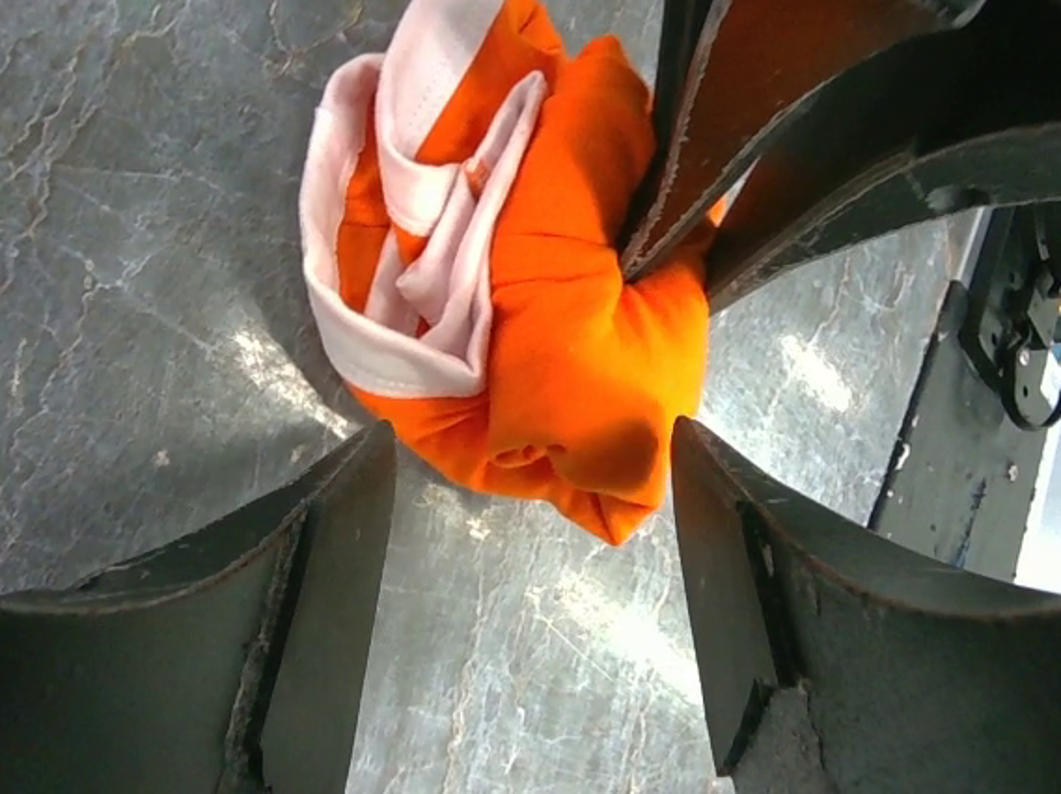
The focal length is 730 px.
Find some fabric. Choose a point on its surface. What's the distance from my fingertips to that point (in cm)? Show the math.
Where the fingertips would meet: pixel (534, 441), depth: about 14.9 cm
Fabric: pixel (480, 155), depth: about 15.9 cm
Ahead = object depth - fingertip depth = 15.9 - 14.9 = 1.0 cm
Right of the fingertips: about -1.2 cm
Down from the fingertips: about -6.1 cm
Distance = sqrt(ahead^2 + right^2 + down^2) = sqrt(1.0^2 + (-1.2)^2 + (-6.1)^2) = 6.3 cm
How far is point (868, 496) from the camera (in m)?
0.285
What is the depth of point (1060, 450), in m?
0.392
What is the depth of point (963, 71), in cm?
10.5
